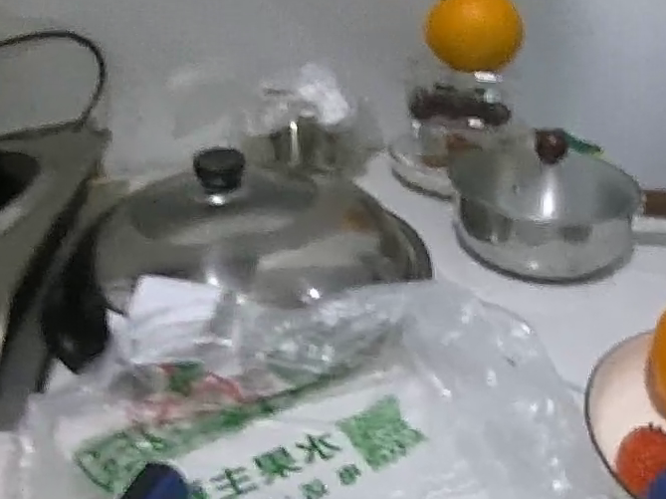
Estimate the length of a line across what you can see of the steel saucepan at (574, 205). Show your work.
Real size ≈ 12.4 cm
Opposite edges: (556, 129), (592, 275)
Size in the image = sqrt((592 - 556)^2 + (275 - 129)^2) = 150 px
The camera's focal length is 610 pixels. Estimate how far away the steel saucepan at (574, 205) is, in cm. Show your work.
Distance from the camera = focal length * real size / size in the image = 610 * 12.4 / 150 = 50.4 cm
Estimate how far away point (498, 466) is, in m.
0.316
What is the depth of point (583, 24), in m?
0.695
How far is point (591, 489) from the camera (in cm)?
26.9
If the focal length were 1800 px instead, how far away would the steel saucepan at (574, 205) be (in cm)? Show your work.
Distance from the camera = focal length * real size / size in the image = 1800 * 12.4 / 150 = 148.8 cm
